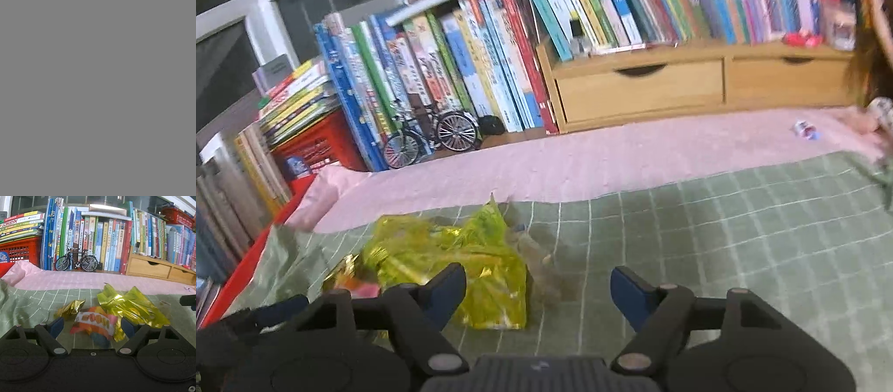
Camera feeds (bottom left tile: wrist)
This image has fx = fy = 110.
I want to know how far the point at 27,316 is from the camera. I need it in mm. The point at 27,316 sits about 190 mm away.
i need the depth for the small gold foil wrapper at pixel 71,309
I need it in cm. Roughly 20.2 cm.
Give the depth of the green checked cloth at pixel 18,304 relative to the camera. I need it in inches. About 8.0 in.
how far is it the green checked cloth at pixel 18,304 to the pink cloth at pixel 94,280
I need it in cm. ~24.9 cm
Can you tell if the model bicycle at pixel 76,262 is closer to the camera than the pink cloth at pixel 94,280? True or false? False.
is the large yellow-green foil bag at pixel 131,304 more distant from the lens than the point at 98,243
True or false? False.
